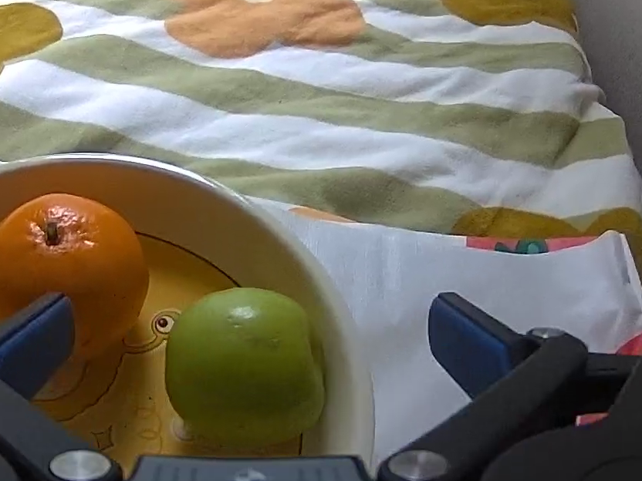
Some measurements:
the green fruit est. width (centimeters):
4.8
